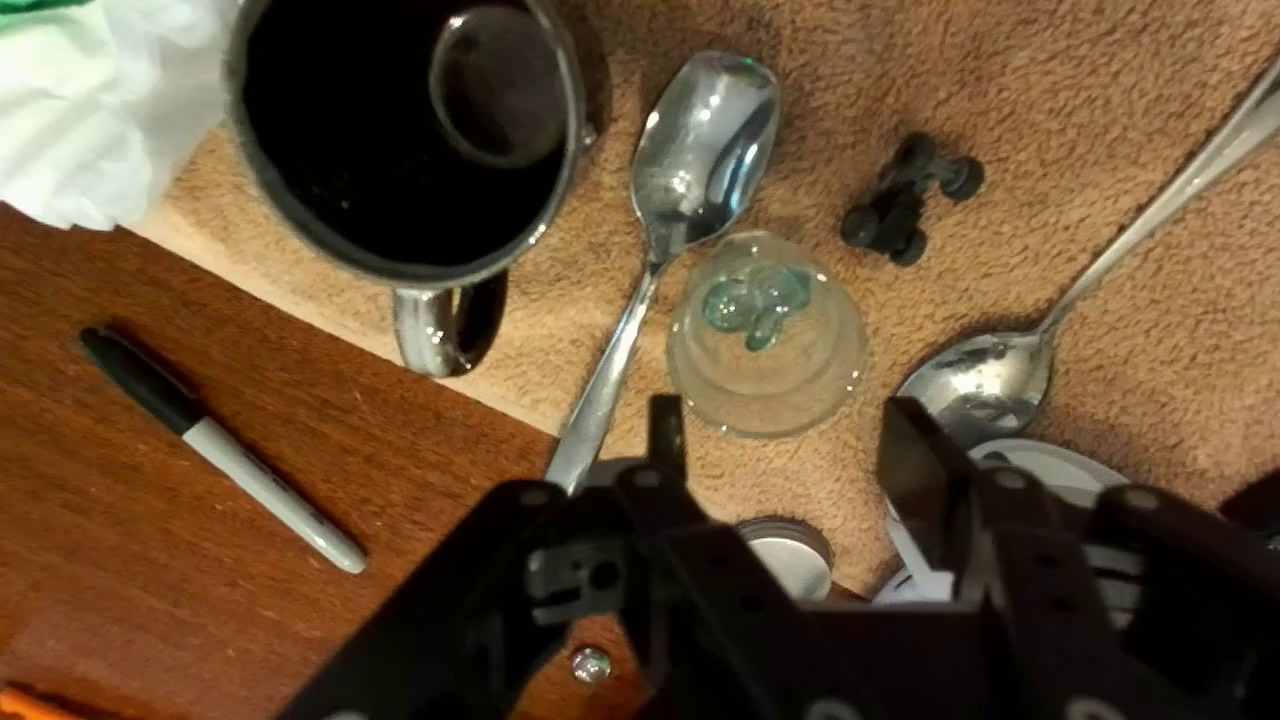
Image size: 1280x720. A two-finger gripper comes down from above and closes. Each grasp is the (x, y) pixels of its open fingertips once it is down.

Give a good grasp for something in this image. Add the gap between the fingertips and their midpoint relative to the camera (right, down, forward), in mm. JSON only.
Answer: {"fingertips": [[631, 337], [892, 304]], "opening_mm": 78, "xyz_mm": [34, -13, 220]}

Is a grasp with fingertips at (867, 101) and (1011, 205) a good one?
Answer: Yes

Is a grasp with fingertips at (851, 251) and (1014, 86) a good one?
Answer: No

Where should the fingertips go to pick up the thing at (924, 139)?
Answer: [[856, 88], [990, 265]]

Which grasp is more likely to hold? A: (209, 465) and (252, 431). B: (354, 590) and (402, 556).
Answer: A

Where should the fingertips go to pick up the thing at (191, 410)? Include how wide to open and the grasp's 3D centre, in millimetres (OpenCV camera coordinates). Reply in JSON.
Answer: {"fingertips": [[213, 473], [257, 431]], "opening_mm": 31, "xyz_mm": [-164, 36, 293]}

